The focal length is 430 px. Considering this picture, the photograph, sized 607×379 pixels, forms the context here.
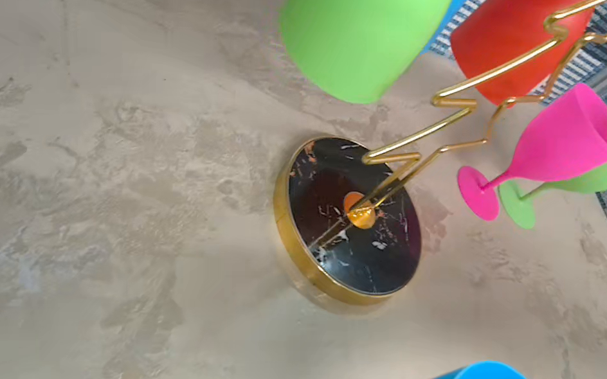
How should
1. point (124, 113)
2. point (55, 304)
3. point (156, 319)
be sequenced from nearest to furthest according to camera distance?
1. point (55, 304)
2. point (156, 319)
3. point (124, 113)

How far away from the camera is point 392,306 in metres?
0.392

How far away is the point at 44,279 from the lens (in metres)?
0.271

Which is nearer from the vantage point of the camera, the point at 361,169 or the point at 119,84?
the point at 119,84

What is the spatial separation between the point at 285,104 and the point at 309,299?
19.1 cm

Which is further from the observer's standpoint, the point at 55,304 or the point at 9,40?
the point at 9,40

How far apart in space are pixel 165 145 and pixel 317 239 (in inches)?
5.47

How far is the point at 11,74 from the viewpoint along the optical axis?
32.1 cm

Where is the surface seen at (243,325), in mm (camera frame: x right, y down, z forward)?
(-42, 92, 315)

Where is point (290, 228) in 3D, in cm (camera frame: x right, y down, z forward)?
(-1.0, 3.0, 35.6)

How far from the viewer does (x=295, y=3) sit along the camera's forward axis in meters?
0.246

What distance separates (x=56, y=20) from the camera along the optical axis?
0.360m

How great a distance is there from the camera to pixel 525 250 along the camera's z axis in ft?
1.797

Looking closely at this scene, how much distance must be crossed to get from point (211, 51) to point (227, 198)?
149 mm

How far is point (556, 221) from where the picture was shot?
62.9 centimetres

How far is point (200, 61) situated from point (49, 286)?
0.742 ft

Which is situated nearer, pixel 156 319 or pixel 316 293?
pixel 156 319

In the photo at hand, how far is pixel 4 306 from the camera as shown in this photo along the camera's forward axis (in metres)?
0.256

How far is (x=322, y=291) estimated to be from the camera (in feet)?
1.183

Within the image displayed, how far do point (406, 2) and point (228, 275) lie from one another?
21.6cm

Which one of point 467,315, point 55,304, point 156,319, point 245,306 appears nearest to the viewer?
point 55,304

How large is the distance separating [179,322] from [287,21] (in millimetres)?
193

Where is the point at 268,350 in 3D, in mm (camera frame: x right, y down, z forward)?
(-25, 109, 315)
